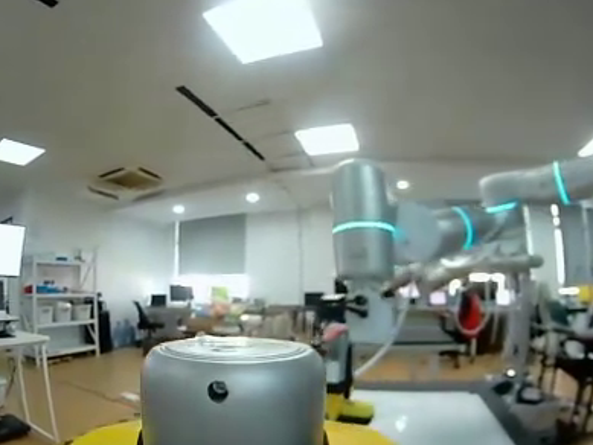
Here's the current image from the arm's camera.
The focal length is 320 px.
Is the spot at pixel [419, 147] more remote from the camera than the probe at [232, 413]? yes
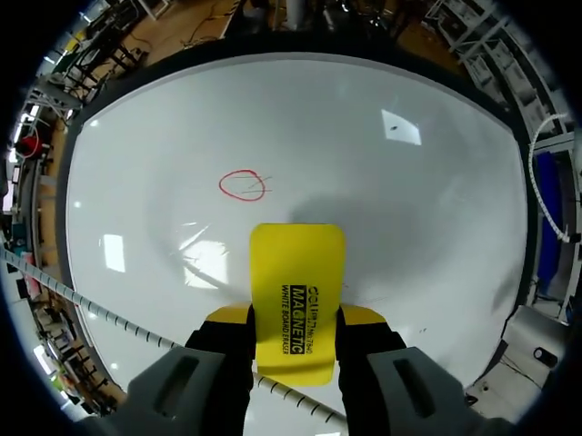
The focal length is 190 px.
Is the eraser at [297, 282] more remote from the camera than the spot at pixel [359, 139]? no
